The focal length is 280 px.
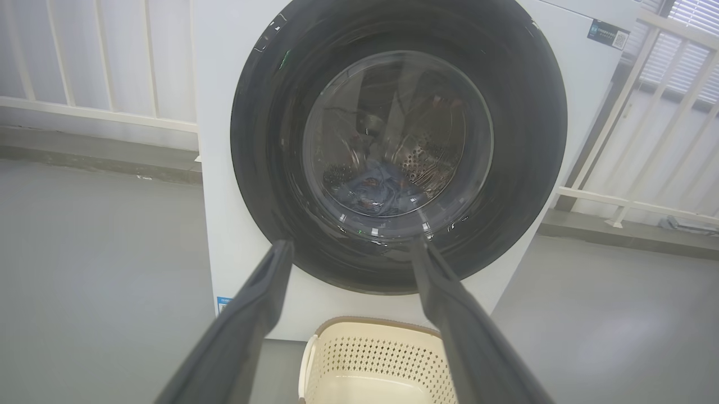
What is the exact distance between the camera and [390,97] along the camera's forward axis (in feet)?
1.340

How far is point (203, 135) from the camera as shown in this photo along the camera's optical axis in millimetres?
398

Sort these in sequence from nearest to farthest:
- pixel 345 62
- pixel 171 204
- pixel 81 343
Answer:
1. pixel 345 62
2. pixel 81 343
3. pixel 171 204

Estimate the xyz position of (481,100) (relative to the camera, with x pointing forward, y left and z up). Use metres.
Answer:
(0.382, -0.171, 0.163)

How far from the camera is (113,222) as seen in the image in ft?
2.932

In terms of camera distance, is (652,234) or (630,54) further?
(652,234)

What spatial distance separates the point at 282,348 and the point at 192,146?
42.68 inches

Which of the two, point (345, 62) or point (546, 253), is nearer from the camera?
point (345, 62)

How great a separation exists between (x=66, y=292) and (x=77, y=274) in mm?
64

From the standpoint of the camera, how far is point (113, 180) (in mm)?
1133

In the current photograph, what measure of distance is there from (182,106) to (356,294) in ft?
3.704

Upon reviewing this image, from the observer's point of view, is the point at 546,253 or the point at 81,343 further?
the point at 546,253

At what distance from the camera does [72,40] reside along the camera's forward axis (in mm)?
975

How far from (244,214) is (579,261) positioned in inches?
58.40

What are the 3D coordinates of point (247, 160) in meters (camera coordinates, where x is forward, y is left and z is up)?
(0.384, 0.158, 0.078)

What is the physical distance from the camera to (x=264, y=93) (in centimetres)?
34.7

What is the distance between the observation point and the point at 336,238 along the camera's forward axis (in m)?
0.471

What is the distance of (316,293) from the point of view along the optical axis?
0.545 m

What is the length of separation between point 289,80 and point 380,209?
299mm

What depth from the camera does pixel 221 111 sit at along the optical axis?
38.3cm

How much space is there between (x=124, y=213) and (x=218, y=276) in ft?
2.374

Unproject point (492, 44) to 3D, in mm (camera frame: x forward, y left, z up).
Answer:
(331, -164, 212)

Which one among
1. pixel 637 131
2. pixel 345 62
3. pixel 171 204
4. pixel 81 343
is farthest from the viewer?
pixel 637 131
